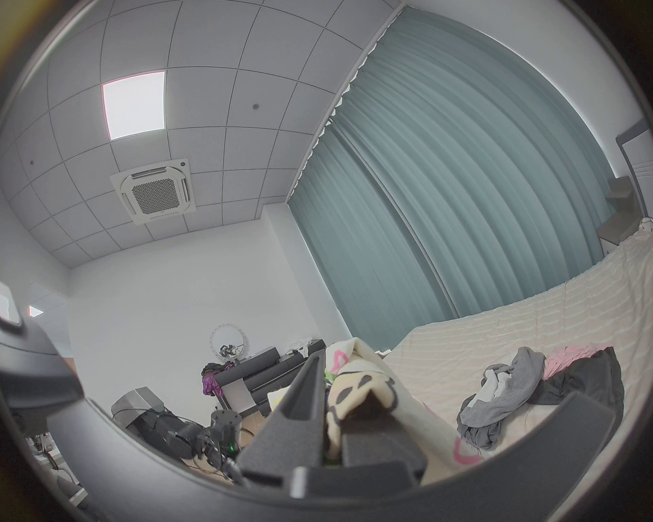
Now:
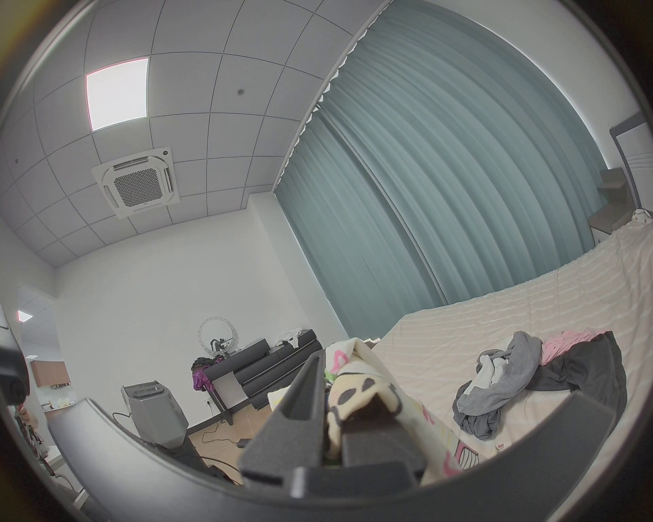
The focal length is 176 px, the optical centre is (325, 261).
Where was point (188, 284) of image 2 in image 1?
[202, 291]
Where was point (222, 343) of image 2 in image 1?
[232, 349]
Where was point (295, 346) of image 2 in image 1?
[305, 355]
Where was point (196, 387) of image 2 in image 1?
[205, 392]
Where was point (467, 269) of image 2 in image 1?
[478, 283]
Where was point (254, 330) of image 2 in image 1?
[265, 339]
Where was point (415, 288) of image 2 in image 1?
[426, 300]
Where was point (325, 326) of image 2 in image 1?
[334, 336]
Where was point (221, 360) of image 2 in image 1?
[231, 367]
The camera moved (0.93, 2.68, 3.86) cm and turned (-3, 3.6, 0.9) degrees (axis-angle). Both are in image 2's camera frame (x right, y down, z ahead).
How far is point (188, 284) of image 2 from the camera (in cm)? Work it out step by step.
In image 1: (202, 291)
Lens distortion: too large to triangulate
Depth ≈ 208.7 cm
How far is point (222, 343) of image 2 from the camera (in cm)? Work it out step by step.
In image 1: (232, 349)
Lens distortion: too large to triangulate
Depth ≈ 202.3 cm
